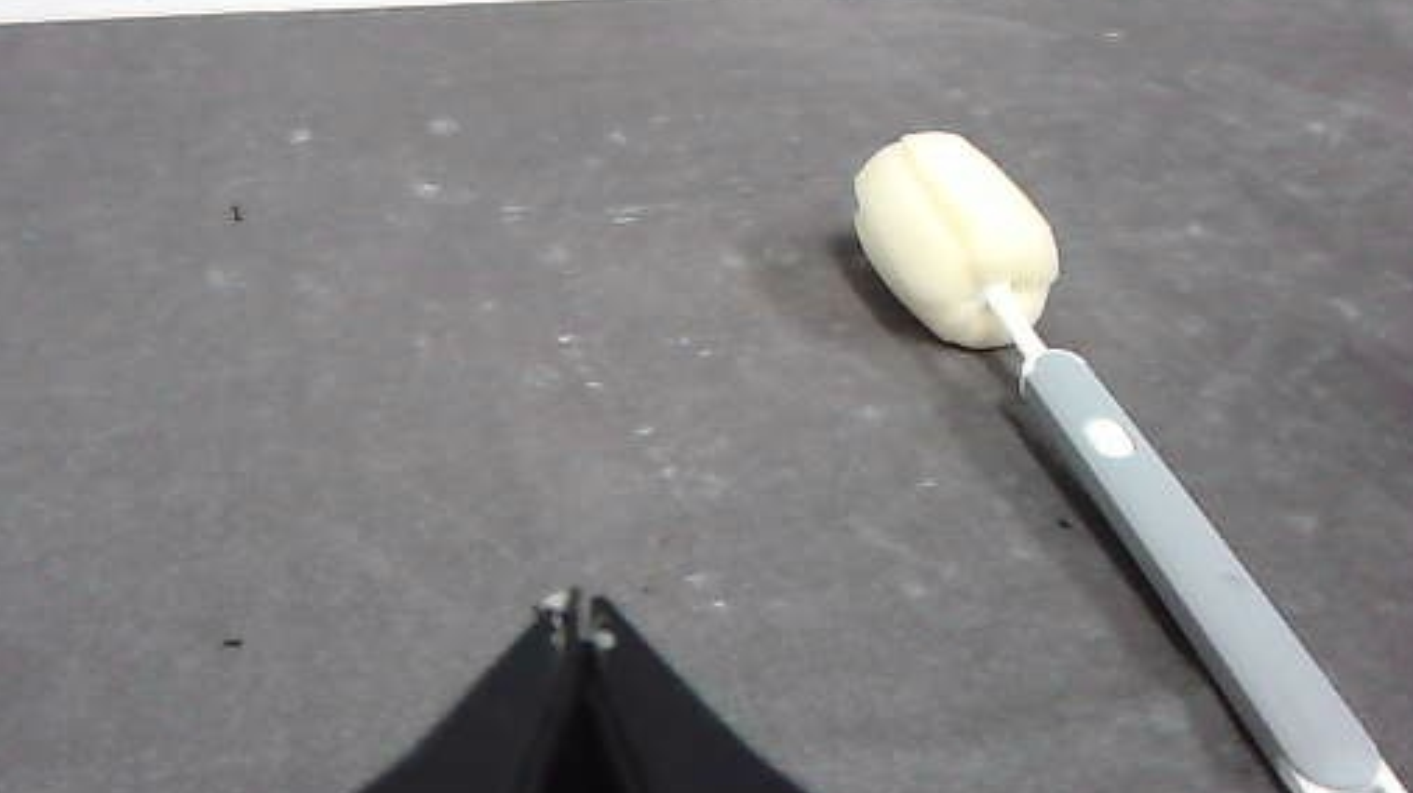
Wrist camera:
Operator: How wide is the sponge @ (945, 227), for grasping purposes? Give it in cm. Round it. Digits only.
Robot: 5
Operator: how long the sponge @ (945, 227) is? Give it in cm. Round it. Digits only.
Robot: 8
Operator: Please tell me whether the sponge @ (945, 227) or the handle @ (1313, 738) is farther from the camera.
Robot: sponge
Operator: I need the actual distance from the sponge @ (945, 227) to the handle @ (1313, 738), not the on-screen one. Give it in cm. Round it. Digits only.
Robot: 20
